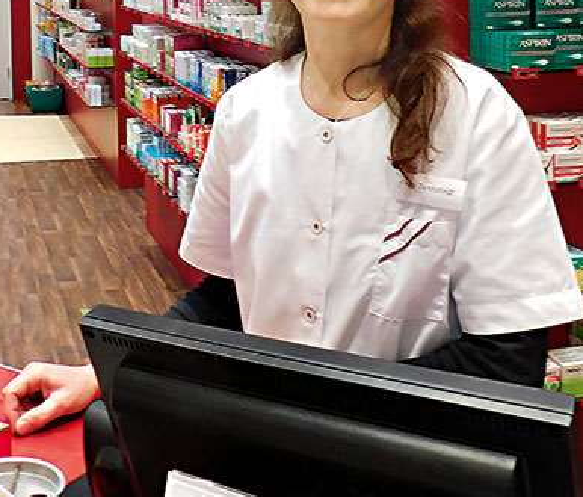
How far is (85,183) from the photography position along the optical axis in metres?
9.69

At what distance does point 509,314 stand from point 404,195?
25 cm

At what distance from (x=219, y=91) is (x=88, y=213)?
3.60 meters

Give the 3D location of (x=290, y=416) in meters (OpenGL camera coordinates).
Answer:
(0.00, -0.15, -0.97)

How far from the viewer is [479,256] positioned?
1770 millimetres

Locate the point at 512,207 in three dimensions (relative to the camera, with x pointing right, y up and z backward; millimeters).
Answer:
(339, 62, -1754)

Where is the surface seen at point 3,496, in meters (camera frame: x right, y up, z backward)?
(-0.27, -0.23, -1.01)

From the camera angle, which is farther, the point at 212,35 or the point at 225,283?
the point at 212,35

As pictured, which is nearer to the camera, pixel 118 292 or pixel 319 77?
pixel 319 77

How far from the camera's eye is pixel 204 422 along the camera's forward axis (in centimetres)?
102

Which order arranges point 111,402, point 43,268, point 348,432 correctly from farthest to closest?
point 43,268 → point 111,402 → point 348,432

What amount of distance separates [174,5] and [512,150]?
503cm

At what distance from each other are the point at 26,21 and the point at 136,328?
611 inches

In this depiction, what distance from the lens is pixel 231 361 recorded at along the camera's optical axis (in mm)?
1014

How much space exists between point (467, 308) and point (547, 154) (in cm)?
146

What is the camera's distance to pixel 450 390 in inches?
35.9

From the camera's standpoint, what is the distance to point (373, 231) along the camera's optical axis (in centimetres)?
188

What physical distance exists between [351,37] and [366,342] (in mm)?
513

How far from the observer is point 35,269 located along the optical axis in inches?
272

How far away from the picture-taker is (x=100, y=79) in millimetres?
10257

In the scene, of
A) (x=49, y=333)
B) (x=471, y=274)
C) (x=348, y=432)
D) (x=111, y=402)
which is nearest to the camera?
(x=348, y=432)

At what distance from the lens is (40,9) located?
15.6 metres

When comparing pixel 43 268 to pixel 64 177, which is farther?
pixel 64 177
